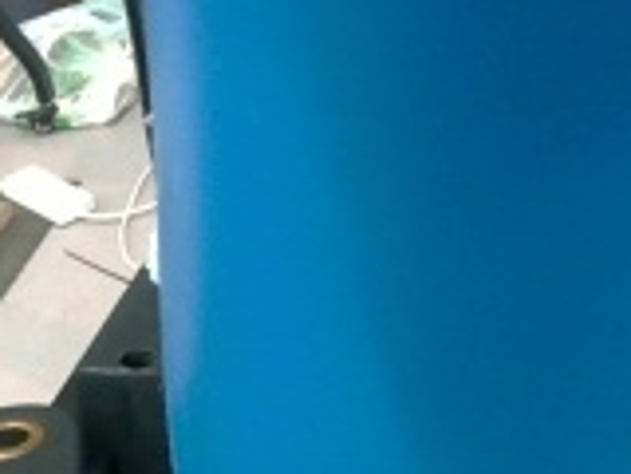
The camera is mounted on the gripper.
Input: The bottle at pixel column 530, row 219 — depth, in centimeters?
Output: Around 4.5 cm.
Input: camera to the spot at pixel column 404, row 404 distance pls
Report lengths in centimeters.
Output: Around 5.1 cm.
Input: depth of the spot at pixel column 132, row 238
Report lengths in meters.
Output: Around 1.711 m.
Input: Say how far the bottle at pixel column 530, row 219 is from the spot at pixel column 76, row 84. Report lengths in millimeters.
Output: Around 2261 mm.
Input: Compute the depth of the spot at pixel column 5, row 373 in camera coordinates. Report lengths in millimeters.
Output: Around 1398 mm.
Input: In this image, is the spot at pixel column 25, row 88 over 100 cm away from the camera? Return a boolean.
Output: True
